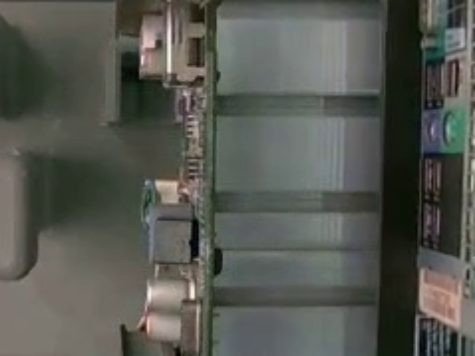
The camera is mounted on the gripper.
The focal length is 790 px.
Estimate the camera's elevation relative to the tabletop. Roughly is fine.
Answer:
0.32 metres
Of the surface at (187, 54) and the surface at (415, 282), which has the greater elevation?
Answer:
the surface at (187, 54)
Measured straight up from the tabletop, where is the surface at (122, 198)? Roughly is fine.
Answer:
0.00 metres
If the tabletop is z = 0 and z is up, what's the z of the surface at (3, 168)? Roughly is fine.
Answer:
0.14 metres
